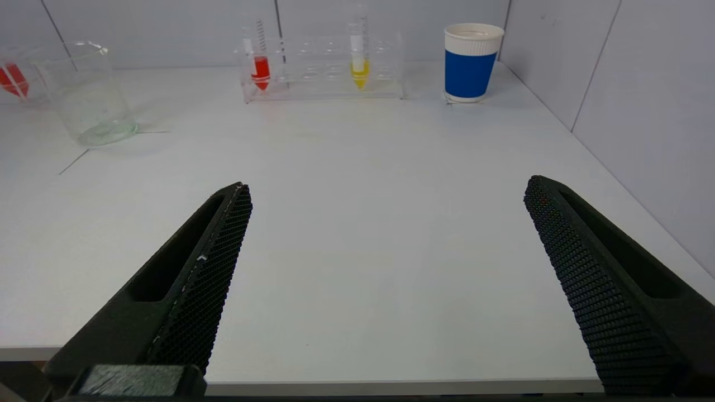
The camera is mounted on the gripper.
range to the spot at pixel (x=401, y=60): 53.2 cm
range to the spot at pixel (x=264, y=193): 35.9 cm
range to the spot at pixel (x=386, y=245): 29.8 cm
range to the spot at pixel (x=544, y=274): 26.8 cm
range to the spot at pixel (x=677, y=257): 27.9 cm
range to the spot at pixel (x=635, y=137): 33.5 cm
